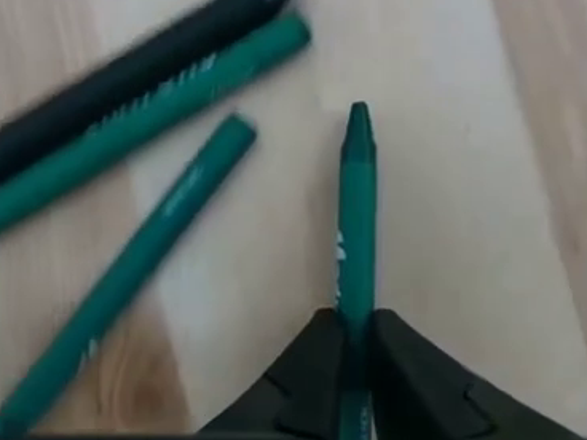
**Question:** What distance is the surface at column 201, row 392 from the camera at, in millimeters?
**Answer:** 100 millimeters.

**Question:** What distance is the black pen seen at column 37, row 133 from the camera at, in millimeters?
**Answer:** 99 millimeters.

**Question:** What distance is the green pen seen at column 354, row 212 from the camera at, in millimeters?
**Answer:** 97 millimeters.

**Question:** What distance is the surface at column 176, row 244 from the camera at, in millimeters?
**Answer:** 101 millimeters.

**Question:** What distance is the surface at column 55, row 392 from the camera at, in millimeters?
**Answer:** 98 millimeters.

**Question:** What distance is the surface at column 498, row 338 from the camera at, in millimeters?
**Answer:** 103 millimeters.

